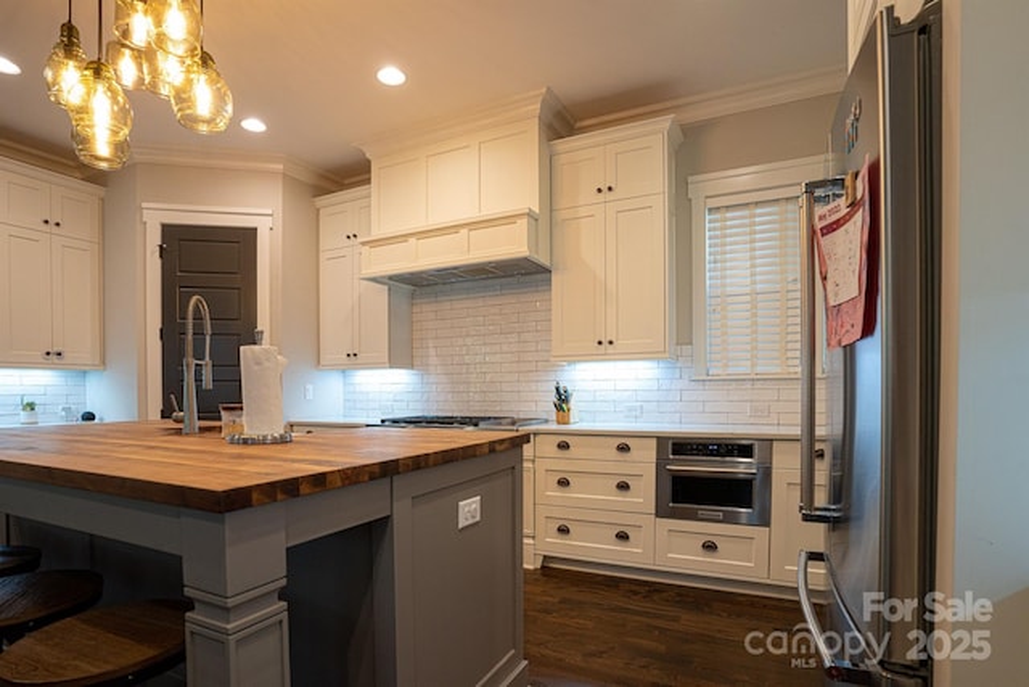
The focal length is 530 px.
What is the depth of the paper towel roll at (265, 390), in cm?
167.9
